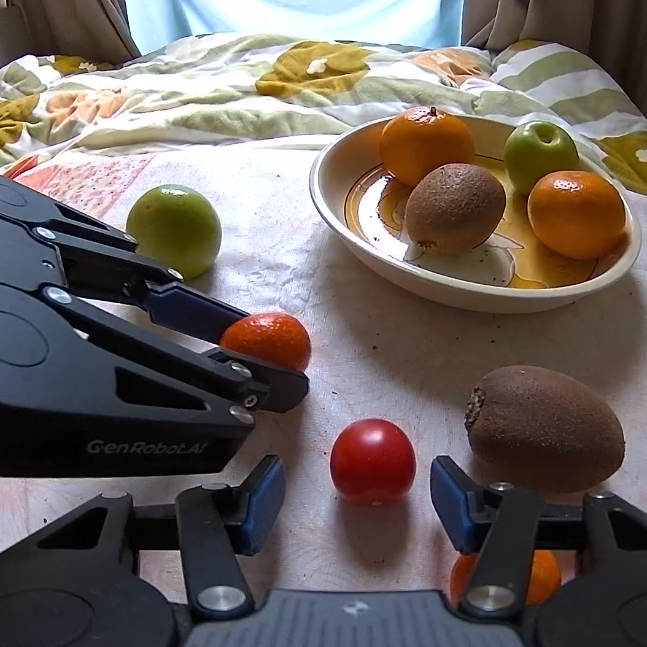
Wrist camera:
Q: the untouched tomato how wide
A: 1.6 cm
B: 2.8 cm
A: B
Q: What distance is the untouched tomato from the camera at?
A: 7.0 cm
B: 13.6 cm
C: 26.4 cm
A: B
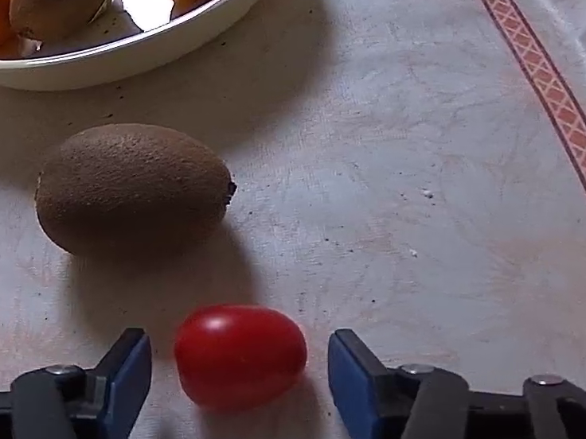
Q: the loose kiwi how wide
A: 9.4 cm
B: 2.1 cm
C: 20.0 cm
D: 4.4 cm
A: D
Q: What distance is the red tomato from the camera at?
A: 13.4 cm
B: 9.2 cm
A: A
